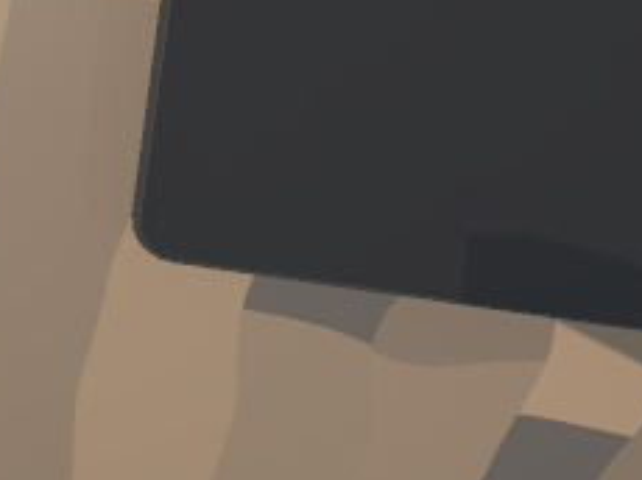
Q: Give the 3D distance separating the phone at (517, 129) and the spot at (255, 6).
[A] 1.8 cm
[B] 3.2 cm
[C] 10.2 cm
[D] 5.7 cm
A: D
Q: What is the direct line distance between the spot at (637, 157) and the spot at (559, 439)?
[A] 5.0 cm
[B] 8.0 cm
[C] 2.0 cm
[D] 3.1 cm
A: B
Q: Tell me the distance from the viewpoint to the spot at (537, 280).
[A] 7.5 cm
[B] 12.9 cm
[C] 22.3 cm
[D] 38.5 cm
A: C
